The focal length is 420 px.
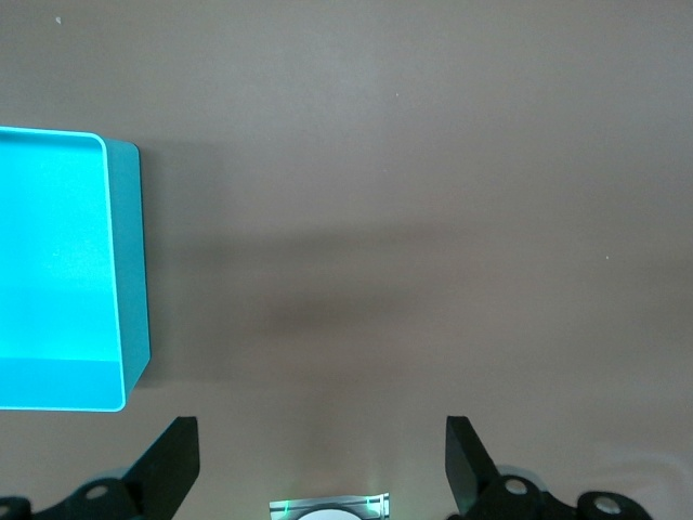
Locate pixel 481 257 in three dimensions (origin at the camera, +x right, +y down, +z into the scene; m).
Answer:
(0.181, -0.010, 0.577)

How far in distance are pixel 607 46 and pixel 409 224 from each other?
32.0 cm

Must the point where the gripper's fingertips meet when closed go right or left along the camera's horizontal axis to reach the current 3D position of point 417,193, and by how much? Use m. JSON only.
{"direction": "right", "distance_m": 0.098}

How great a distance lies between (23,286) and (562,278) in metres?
0.731

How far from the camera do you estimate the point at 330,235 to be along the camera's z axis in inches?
21.77

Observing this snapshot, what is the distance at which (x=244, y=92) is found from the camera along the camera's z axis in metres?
0.493

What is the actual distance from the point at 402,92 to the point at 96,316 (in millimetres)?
494

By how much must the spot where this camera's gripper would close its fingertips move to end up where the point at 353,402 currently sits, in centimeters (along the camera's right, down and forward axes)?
(1.6, 14.6, 46.9)

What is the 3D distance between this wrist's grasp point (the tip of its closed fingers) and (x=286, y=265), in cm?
40.9

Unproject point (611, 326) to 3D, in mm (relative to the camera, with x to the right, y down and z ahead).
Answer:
(392, 93, 624)

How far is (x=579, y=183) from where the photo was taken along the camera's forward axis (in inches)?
21.83

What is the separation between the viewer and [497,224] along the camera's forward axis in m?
0.564

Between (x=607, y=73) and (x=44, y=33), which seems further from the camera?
(x=607, y=73)

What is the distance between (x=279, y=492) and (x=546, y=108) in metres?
0.687

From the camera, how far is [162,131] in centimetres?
50.0

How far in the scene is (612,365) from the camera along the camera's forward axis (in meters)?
0.645

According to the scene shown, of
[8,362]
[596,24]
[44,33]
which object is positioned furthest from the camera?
[8,362]

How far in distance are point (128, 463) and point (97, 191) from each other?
1.366 ft

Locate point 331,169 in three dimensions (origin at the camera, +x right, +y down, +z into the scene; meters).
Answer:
(-0.023, -0.119, 0.527)

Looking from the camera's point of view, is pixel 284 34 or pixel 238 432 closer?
pixel 284 34

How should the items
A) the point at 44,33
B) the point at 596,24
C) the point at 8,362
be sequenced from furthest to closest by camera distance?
the point at 8,362 > the point at 596,24 > the point at 44,33

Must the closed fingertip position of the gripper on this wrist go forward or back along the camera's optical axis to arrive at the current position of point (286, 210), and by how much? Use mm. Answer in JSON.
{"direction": "forward", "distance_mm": 375}

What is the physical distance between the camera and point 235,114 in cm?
50.0

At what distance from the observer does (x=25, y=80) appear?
474 millimetres

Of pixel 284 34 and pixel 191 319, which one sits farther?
pixel 191 319

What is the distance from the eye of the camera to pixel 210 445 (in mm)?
640

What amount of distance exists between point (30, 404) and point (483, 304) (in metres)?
0.593
